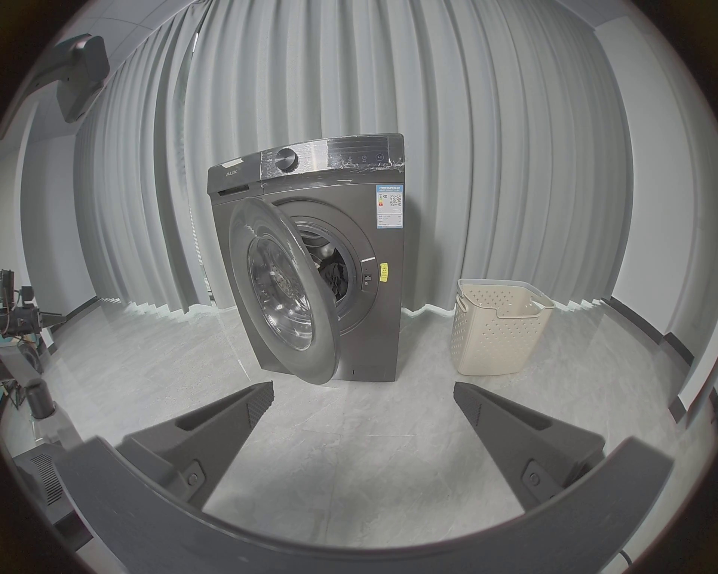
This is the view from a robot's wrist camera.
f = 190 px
The vector from the spot at column 425, row 284 to the cream laundry basket seen at column 494, row 343 has a length of 57.3 cm.
The vector from the spot at column 377, row 317 to the spot at column 411, row 370 has a length of 37.6 cm.
The vector from the spot at column 516, row 156 to the spot at column 414, row 115 has a length of 61.1 cm.
The vector from the spot at column 479, row 363 to the spot at column 386, row 225 has a length of 66.1 cm.
The photo places the spot at column 516, row 156 at a depth of 76.2 cm.
The spot at column 425, row 284 has a depth from the camera of 114.6 cm.
Of the cream laundry basket seen at column 494, row 343 and the spot at column 414, row 115, the one sitting further away is the spot at column 414, row 115.
